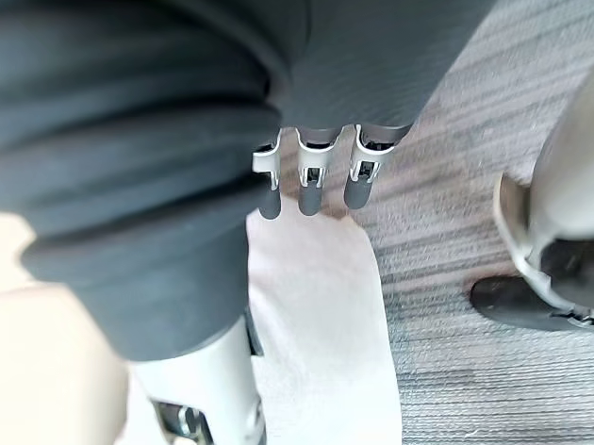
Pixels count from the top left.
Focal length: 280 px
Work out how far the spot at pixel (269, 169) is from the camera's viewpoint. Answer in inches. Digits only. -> 5.5
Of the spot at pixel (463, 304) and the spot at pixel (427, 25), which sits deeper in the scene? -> spot at pixel (463, 304)
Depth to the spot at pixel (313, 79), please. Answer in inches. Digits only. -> 2.7
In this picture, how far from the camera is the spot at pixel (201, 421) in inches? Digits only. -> 2.4
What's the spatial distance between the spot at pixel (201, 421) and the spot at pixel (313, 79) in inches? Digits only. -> 3.3
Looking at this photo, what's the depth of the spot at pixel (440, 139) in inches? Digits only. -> 18.8
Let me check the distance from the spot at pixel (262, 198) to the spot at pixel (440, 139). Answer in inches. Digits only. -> 19.6
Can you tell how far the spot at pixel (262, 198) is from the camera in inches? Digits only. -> 2.5
